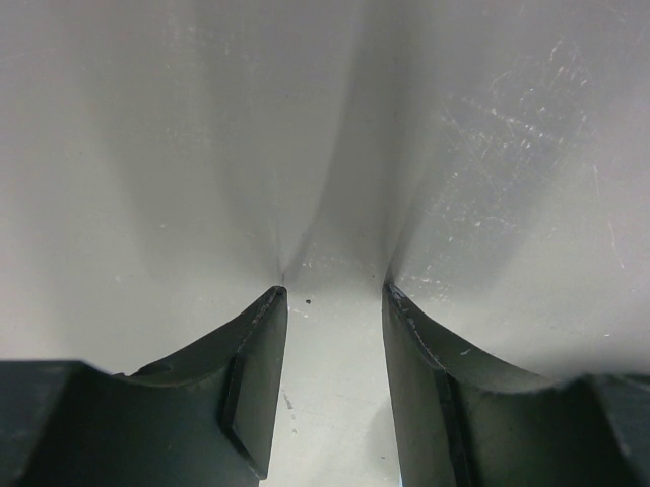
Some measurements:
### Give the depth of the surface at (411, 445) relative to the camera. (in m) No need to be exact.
Roughly 0.09 m.

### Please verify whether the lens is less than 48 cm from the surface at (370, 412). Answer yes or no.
Yes.

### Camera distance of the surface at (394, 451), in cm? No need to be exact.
Its depth is about 24 cm.

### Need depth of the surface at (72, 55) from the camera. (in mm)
104 mm or so.

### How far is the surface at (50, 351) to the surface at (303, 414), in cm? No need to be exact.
They're about 14 cm apart.

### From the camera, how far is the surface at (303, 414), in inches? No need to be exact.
It's 9 in away.

